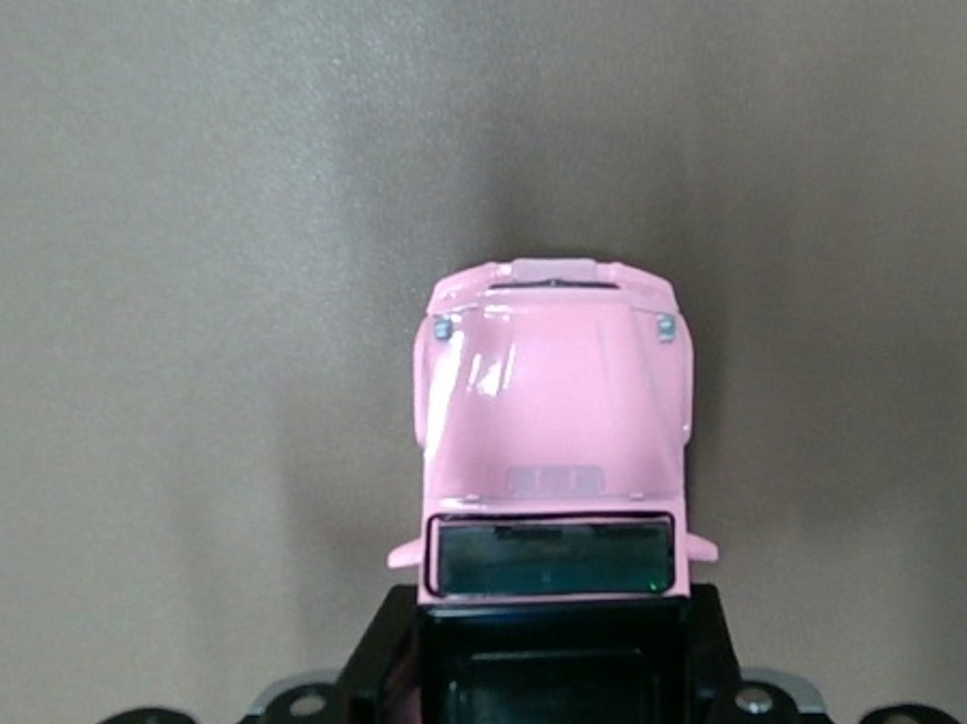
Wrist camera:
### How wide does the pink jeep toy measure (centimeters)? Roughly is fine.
Maybe 5 centimeters.

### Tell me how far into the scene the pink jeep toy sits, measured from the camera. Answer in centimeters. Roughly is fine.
14 centimeters from the camera.

